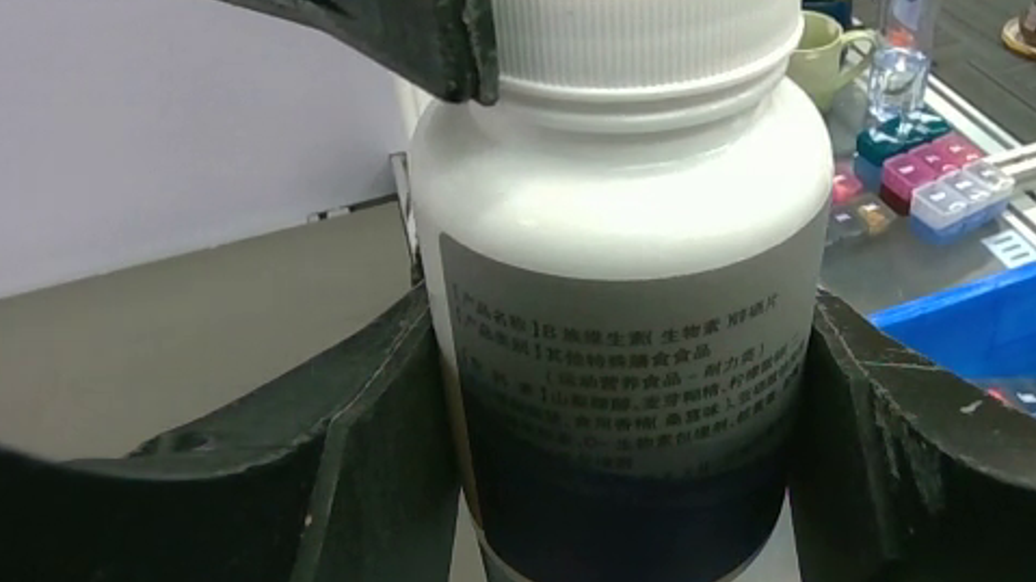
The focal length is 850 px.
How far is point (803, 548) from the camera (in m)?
0.120
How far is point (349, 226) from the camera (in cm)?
80.5
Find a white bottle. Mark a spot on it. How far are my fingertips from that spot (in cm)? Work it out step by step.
Where the fingertips would meet: at (624, 285), depth ≈ 14.9 cm
White bottle: at (619, 306), depth ≈ 8.5 cm
Ahead = object depth - fingertip depth = 8.5 - 14.9 = -6.4 cm
Right of the fingertips ≈ -0.1 cm
Down from the fingertips ≈ -0.6 cm
Distance = √(ahead² + right² + down²) = √((-6.4)² + (-0.1)² + (-0.6)²) = 6.4 cm
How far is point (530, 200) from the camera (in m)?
0.085
